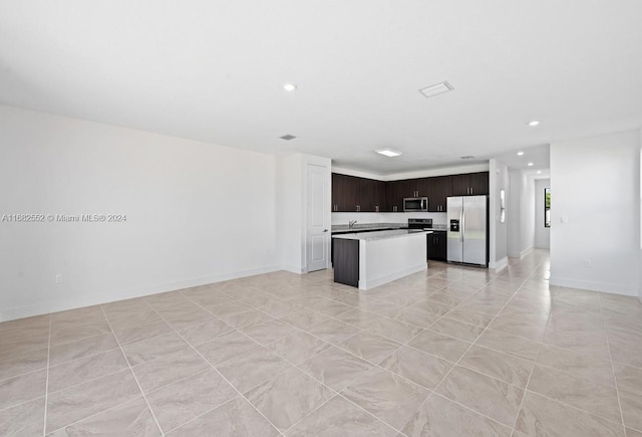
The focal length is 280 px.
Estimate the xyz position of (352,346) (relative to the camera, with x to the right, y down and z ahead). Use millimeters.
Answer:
(320, 1289, 2795)

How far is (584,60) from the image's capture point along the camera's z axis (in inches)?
94.7

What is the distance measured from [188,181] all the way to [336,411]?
180 inches

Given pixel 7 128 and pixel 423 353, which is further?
pixel 7 128

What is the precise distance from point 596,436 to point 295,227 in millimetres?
5214

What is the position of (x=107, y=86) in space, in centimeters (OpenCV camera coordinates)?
(-229, -141, 296)

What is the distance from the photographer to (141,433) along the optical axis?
5.55 ft

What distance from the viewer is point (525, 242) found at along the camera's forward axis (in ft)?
29.9

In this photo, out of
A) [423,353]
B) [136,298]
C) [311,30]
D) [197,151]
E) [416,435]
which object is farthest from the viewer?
[197,151]

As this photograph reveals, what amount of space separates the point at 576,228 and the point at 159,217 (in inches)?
291

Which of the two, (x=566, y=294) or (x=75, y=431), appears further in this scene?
(x=566, y=294)

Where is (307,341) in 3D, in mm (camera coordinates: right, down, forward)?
(-143, 1291, 2912)

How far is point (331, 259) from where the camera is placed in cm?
695

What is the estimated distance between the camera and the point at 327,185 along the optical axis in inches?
266

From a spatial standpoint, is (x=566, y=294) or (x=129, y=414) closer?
(x=129, y=414)

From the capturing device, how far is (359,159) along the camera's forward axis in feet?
22.5

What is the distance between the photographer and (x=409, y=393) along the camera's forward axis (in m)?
2.06

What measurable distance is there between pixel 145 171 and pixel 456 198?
23.0ft

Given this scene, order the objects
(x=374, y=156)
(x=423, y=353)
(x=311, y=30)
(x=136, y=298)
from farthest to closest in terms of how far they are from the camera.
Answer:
(x=374, y=156), (x=136, y=298), (x=423, y=353), (x=311, y=30)

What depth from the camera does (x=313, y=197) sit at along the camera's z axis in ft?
21.1

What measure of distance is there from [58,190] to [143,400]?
3.50 metres

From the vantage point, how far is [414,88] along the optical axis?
299 cm

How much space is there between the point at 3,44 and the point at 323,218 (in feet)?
17.6
